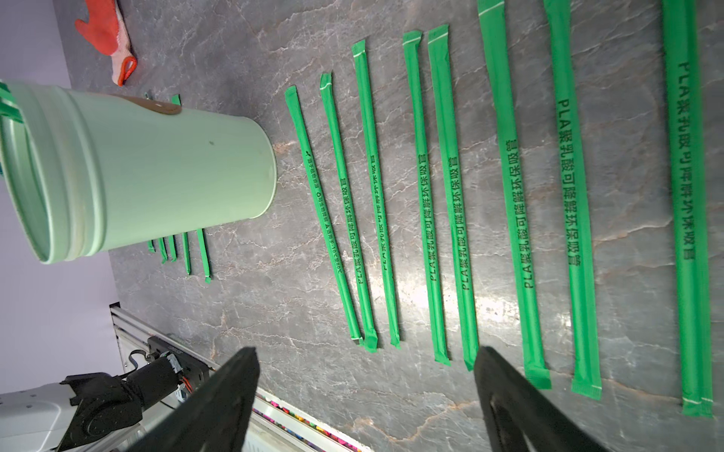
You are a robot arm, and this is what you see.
depth to the mint-green cup: 15.8 cm
the mint-green cup vertical alignment error from the gripper axis, hand camera: up by 4.0 cm
the mint-green cup left/right of gripper: left
